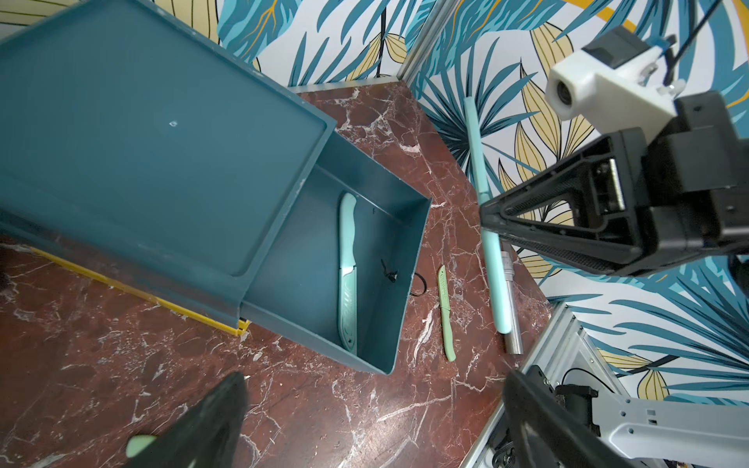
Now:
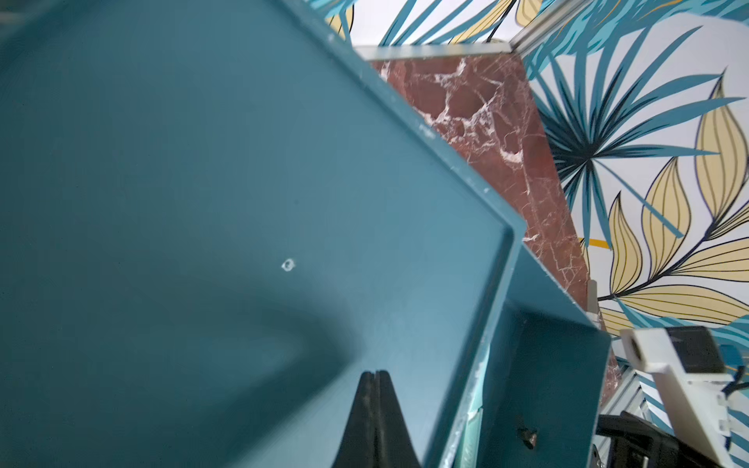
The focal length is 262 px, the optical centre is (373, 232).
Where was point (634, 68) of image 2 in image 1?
[475, 72]
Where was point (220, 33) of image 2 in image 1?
[136, 34]
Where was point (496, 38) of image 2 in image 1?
[383, 73]
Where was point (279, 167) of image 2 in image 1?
[170, 85]
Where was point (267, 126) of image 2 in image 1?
[163, 69]
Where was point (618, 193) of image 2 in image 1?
[498, 160]
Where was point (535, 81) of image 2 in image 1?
[422, 98]
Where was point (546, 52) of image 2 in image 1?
[423, 77]
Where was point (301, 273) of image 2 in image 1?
[184, 127]
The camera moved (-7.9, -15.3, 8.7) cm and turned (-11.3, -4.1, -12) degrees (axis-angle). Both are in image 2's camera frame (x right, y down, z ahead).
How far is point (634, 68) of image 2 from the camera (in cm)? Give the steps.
In image 1: (475, 72)
Lens distortion: small, but non-square pixels can throw off triangulation
Depth: about 45.8 cm
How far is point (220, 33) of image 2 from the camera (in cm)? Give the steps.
In image 1: (136, 34)
Lens distortion: small, but non-square pixels can throw off triangulation
Depth: about 9.7 cm
